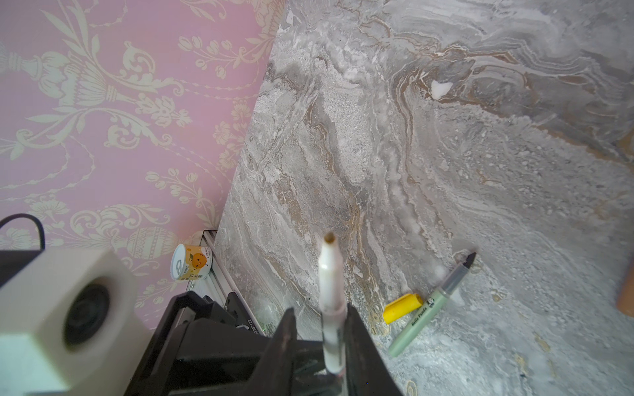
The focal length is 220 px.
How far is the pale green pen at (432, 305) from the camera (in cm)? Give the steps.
True size ≈ 12.4 cm
Endpoints: (390, 355), (476, 254)
Size in the image = √((476 − 390)² + (355 − 254)²) = 133 px
Depth = focal length × true size / size in the image = 220 × 12.4 / 133 = 20.5 cm
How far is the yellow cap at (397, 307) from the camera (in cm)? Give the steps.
True size ≈ 4.2 cm
Endpoints: (383, 316), (420, 296)
Size in the image = √((420 − 383)² + (316 − 296)²) = 42 px
Depth = focal length × true size / size in the image = 220 × 4.2 / 42 = 22.0 cm
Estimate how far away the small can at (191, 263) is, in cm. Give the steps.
True size ≈ 9.0 cm
Endpoints: (171, 261), (211, 265)
Size in the image = √((211 − 171)² + (265 − 261)²) = 40 px
Depth = focal length × true size / size in the image = 220 × 9.0 / 40 = 49.5 cm
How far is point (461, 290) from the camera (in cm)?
19.4
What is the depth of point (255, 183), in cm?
44.5
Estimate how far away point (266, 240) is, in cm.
39.5
